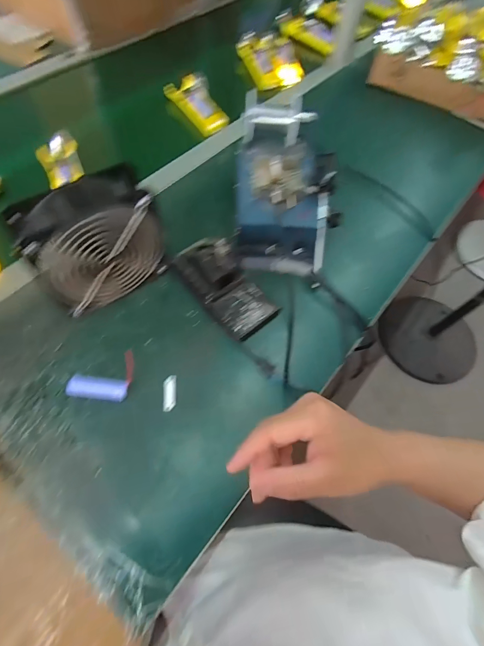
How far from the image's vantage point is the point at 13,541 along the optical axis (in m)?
0.309

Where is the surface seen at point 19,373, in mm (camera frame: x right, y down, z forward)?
(-264, 60, 391)

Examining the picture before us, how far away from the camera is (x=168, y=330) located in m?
0.431

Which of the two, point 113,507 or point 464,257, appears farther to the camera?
point 464,257

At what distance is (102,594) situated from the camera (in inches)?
11.84

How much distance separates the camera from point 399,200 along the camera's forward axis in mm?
568

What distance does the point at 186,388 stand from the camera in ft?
1.308

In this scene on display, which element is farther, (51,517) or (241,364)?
(241,364)

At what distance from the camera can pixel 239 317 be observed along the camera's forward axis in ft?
1.454

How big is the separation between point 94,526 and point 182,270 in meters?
0.315

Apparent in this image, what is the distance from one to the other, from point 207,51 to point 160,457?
1.041 metres

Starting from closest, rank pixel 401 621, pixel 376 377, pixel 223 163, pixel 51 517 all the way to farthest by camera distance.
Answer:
1. pixel 401 621
2. pixel 51 517
3. pixel 223 163
4. pixel 376 377

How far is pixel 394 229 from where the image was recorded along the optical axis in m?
0.574

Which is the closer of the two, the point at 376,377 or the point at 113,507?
the point at 113,507

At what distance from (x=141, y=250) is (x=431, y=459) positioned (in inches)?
14.25

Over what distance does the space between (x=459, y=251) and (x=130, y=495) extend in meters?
1.634

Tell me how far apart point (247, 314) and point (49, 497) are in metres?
0.297

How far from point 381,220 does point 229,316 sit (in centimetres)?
34.7

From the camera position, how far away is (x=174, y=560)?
1.048 ft

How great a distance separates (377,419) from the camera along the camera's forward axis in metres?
1.128

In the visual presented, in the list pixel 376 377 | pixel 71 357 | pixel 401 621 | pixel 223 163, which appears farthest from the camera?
pixel 376 377

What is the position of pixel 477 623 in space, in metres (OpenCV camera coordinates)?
(0.123, 0.157, 0.173)

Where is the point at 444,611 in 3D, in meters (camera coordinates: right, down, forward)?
(0.114, 0.163, 0.186)
